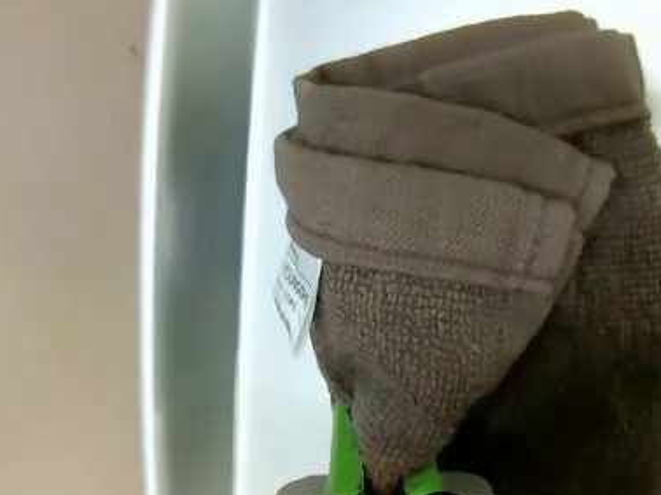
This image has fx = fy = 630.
Operator: Please compute the straight-line distance between point (151, 481) and the cloth at (499, 275). Use a full sentence.
Robot: A straight line from point (151, 481) to the cloth at (499, 275) would be 0.113 m long.
Operator: Which of these is closer to the viewer: the cloth at (499, 275) or point (151, 481)? Use a full sentence.
Robot: From the camera's viewpoint, the closer of the cloth at (499, 275) and point (151, 481) is the cloth at (499, 275).
Operator: How far off is point (387, 490) from whoever took this picture? Use a full sentence.
Robot: From the lens, point (387, 490) is about 0.116 m away.
